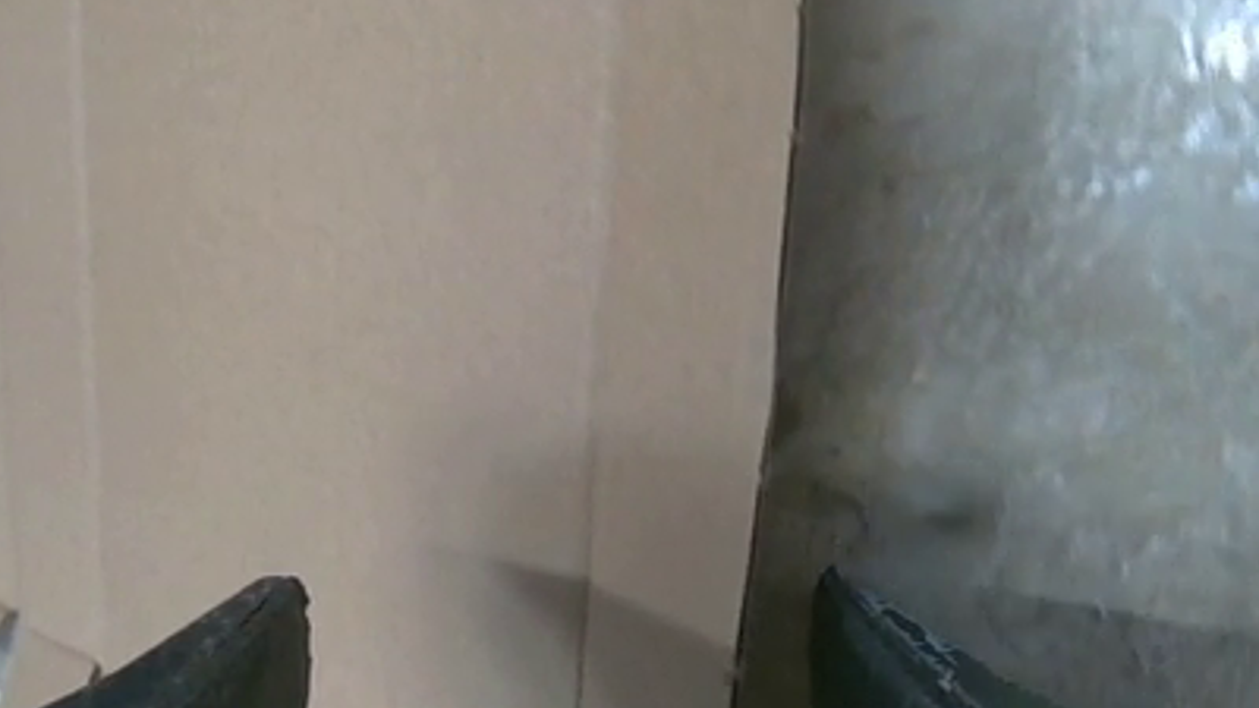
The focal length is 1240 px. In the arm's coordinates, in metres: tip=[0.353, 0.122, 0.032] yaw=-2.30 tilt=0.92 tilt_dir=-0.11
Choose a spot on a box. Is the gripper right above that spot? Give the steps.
Box: at (203, 127)
Spot straight below the gripper: (607, 582)
Gap right in the picture ~ -0.087 m
Gap up in the picture ~ 0.062 m
Picture right, in the arm's axes = (cos(yaw), sin(yaw)) = (cos(-2.30), sin(-2.30)) = (-0.666, -0.746)
Picture up, in the arm's axes = (-sin(yaw), cos(yaw)) = (0.746, -0.666)
Move = gap right * picture right + gap up * picture up = -0.087 * (-0.666, -0.746) + 0.062 * (0.746, -0.666) = (0.104, 0.024) m
Target = tip + move = (0.353, 0.122) + (0.104, 0.024) = (0.457, 0.146) m
Length of the move = sqrt(0.104**2 + 0.024**2) = 0.107 m
Lined up (within 0.02 m)? 0.107 >= 0.02, so no
